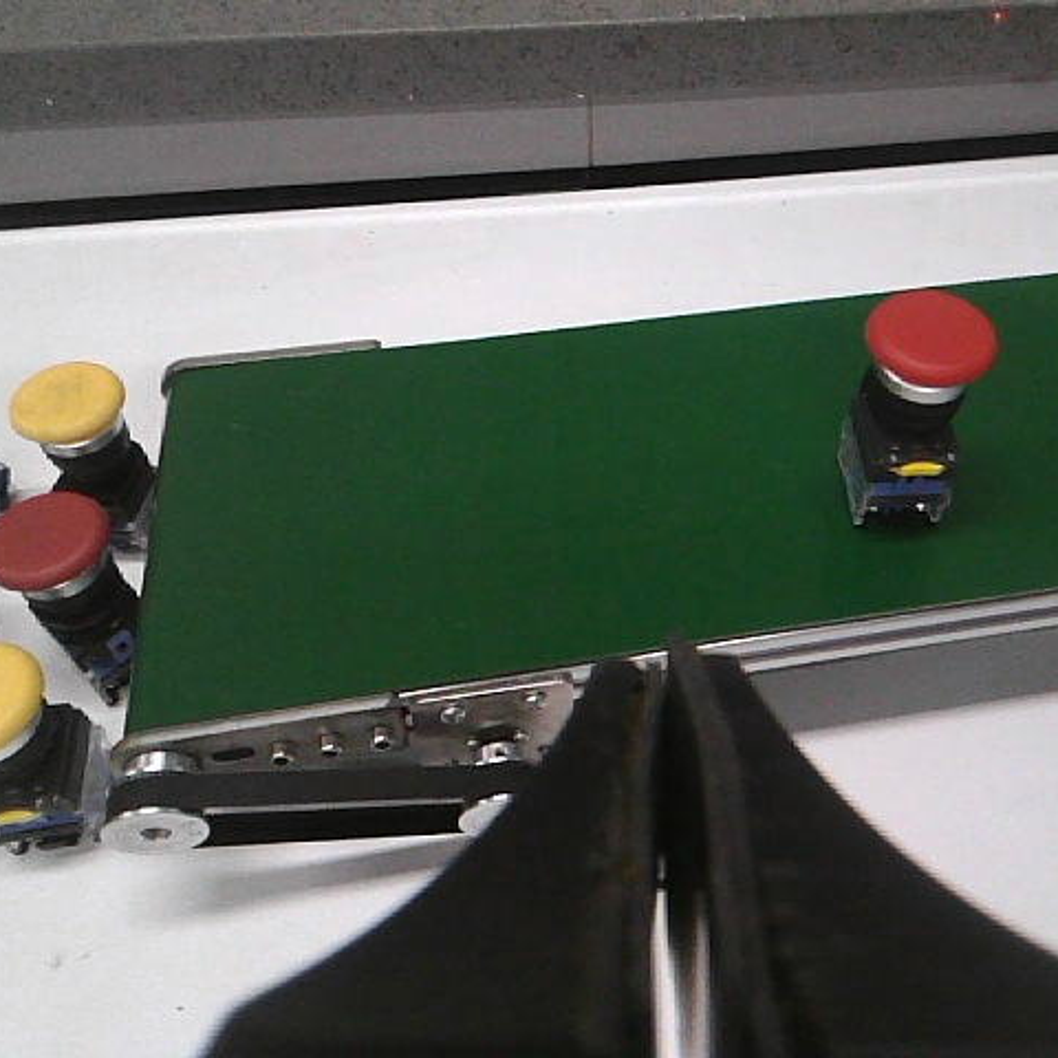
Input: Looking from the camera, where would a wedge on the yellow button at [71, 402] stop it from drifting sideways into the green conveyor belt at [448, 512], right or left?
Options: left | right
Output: right
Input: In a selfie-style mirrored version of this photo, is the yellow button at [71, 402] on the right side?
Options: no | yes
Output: yes
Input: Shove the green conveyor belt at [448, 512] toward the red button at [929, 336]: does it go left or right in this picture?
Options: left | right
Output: right
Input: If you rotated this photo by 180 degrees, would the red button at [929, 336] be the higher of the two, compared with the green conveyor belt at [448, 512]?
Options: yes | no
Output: no
